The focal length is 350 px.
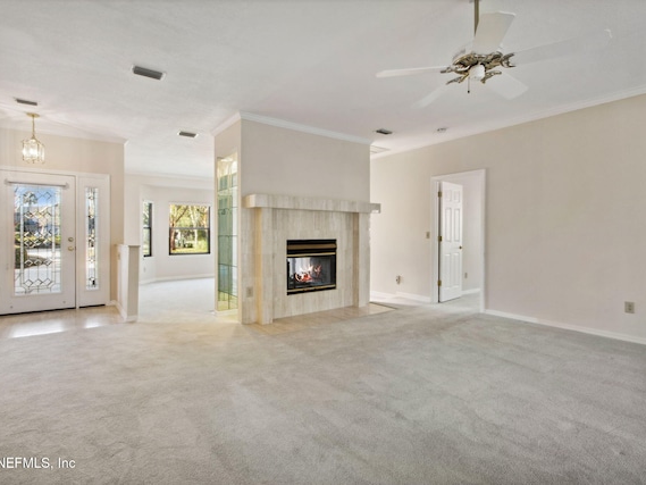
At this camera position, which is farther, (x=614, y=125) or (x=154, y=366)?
(x=614, y=125)

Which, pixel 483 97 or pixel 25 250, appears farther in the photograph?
pixel 25 250

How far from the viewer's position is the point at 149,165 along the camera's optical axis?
767cm

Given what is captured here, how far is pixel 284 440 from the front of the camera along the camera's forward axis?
199cm

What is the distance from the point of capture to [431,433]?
208cm

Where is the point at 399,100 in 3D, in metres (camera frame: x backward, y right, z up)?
(-4.01, 0.87, 1.63)

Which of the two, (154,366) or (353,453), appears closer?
(353,453)

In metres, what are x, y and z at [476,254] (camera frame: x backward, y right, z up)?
(-7.34, 3.20, -0.26)

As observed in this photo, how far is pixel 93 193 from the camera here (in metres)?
5.42

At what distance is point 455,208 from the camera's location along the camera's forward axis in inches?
254

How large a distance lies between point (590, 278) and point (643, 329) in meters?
0.69

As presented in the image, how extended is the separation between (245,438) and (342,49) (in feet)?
9.65

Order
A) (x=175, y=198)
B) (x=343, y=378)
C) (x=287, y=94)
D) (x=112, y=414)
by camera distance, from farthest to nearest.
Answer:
1. (x=175, y=198)
2. (x=287, y=94)
3. (x=343, y=378)
4. (x=112, y=414)

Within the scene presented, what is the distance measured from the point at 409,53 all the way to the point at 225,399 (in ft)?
10.3

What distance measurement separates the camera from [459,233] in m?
6.59

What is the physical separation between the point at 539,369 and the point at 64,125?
6.53 metres

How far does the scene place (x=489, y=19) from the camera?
1.95m

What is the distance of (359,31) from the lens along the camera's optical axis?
2626 mm

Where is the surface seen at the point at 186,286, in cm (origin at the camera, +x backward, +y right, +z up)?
(-793, -317, -103)

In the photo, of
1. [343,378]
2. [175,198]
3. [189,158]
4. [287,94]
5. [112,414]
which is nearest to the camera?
[112,414]

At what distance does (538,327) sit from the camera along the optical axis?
14.6ft

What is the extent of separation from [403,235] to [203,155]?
4.17 meters

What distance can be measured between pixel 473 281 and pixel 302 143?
4.65 metres
